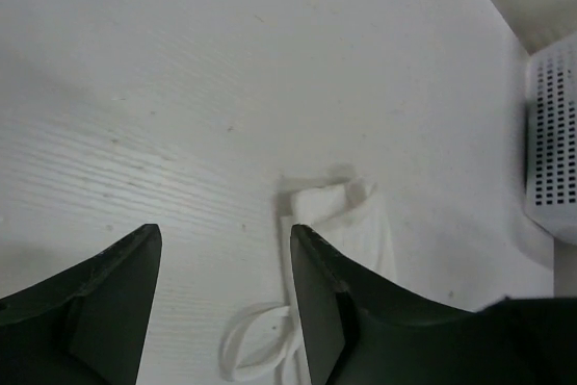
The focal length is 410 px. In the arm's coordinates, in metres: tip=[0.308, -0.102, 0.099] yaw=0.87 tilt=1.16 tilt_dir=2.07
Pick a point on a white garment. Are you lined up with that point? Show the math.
White garment: at (346, 213)
Going straight down, the gripper lands at: (124, 238)
Error right in the picture: about 0.179 m
Error up in the picture: about 0.022 m
Picture right, in the arm's axes = (cos(yaw), sin(yaw)) = (cos(0.87), sin(0.87)) = (0.645, 0.764)
Picture up, in the arm's axes = (-sin(yaw), cos(yaw)) = (-0.764, 0.645)
Move = error right * picture right + error up * picture up = 0.179 * (0.645, 0.764) + 0.022 * (-0.764, 0.645) = (0.099, 0.151) m
Goal = tip + move = (0.308, -0.102) + (0.099, 0.151) = (0.407, 0.049) m
Length of the move = sqrt(0.099^2 + 0.151^2) = 0.181 m
Lined up (within 0.02 m)? 0.181 >= 0.02, so no
